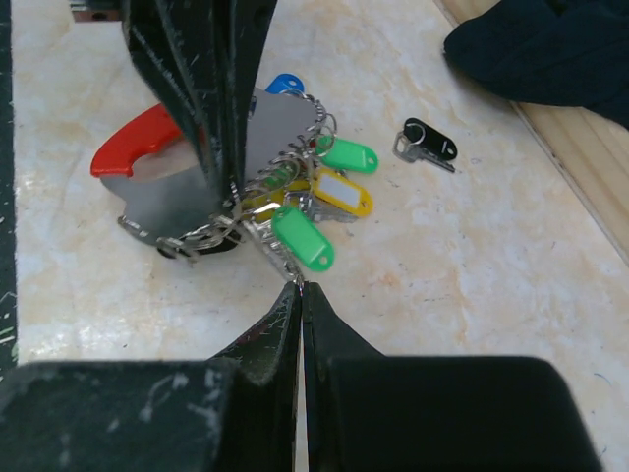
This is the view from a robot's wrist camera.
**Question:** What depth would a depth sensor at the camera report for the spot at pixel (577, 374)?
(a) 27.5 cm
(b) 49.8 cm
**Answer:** a

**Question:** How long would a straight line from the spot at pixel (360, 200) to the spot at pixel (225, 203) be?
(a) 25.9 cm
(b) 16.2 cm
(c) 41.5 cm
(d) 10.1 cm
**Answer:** d

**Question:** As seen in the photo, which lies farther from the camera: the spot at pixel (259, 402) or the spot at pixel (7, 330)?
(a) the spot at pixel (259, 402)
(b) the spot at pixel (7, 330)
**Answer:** b

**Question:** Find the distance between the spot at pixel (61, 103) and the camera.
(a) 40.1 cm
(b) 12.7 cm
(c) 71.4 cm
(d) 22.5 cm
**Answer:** d

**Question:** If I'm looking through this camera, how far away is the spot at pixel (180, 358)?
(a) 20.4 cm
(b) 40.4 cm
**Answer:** a

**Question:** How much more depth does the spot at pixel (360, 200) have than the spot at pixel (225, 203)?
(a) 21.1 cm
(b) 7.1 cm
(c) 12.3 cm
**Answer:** b

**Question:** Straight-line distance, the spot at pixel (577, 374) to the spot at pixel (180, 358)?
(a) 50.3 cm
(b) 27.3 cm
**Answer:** b

